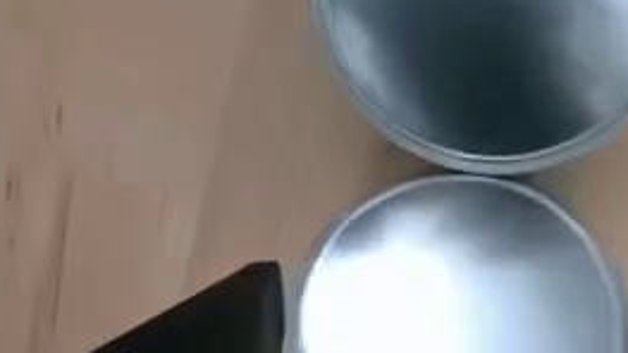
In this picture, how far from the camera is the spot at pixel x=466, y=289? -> Approximately 5.3 inches.
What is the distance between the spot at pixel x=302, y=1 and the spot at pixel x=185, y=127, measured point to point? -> About 2.1 inches, straight-line.
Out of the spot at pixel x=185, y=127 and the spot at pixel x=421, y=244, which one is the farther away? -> I think the spot at pixel x=185, y=127.
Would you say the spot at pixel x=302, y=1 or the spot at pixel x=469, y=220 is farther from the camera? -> That's the spot at pixel x=302, y=1.
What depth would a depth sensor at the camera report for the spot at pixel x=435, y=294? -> The depth is 5.4 inches.
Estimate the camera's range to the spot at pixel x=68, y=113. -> The depth is 9.9 inches.
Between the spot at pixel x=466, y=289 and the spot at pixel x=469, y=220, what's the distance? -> Roughly 0.5 inches in a straight line.
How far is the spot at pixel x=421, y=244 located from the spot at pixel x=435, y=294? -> They're about 0.4 inches apart.
